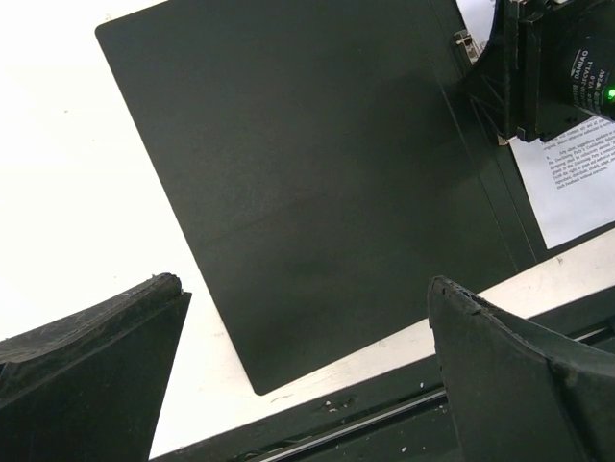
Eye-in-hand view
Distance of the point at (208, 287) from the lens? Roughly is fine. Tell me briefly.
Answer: From the lens, the point at (208, 287) is about 13 inches away.
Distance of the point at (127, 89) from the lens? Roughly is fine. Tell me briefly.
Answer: From the lens, the point at (127, 89) is about 12 inches away.
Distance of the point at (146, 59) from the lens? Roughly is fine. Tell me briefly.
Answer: From the lens, the point at (146, 59) is about 13 inches away.
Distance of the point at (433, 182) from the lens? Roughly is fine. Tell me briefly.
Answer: From the lens, the point at (433, 182) is about 13 inches away.
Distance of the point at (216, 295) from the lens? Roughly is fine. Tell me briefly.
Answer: From the lens, the point at (216, 295) is about 13 inches away.
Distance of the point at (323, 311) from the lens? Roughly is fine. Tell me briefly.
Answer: From the lens, the point at (323, 311) is about 13 inches away.
